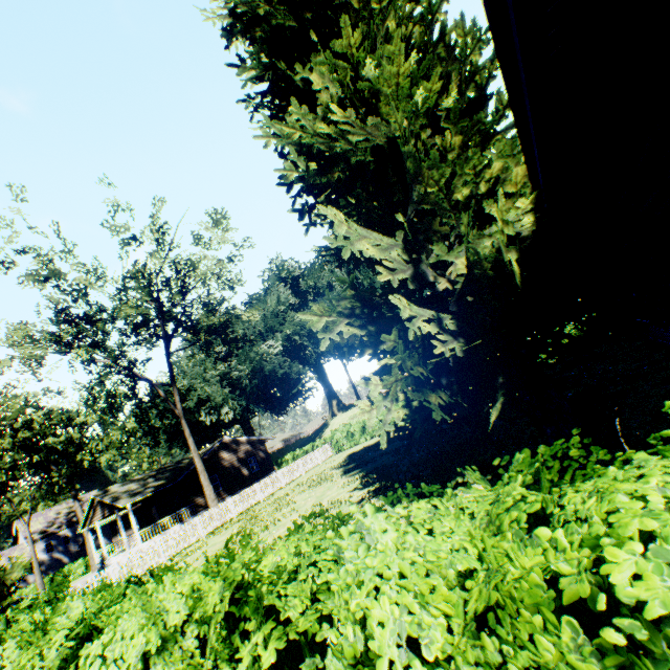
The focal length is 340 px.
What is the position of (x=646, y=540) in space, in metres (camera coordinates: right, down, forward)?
(1.70, 1.12, 1.83)

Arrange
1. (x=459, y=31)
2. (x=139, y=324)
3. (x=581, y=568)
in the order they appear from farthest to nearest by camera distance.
(x=139, y=324)
(x=459, y=31)
(x=581, y=568)

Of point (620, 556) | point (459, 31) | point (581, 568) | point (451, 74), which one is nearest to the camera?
point (620, 556)

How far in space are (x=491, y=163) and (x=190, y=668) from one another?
8.63 m

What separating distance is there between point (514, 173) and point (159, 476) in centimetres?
3668

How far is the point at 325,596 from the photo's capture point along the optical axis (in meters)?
1.94

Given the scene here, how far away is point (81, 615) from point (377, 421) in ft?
90.4

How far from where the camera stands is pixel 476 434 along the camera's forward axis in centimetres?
832

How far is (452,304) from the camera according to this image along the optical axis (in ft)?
22.5

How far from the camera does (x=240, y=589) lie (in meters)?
2.46

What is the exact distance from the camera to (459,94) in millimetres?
8336

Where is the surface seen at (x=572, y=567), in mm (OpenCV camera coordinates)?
(729, 716, 1029)

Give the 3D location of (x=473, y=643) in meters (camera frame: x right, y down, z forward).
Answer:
(0.52, 1.15, 1.25)

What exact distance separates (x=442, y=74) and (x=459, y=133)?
10.4 feet

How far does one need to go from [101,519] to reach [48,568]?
31418mm

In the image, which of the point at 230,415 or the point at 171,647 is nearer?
the point at 171,647

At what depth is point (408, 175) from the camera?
6.12 meters

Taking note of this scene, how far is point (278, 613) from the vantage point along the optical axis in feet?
7.14

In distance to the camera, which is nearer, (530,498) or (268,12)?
(530,498)

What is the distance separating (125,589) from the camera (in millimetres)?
4629

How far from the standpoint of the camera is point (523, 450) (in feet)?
6.89

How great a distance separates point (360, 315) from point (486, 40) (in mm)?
7399

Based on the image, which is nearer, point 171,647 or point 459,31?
point 171,647
